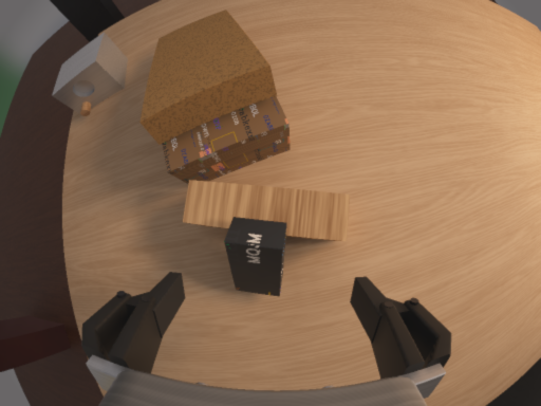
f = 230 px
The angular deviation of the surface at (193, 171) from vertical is 0 deg.
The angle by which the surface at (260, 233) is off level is 41 deg.
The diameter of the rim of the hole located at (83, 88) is 4 cm.
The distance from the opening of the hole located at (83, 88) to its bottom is 1 cm.
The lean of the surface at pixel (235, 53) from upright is 73 deg.
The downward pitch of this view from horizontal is 79 deg.
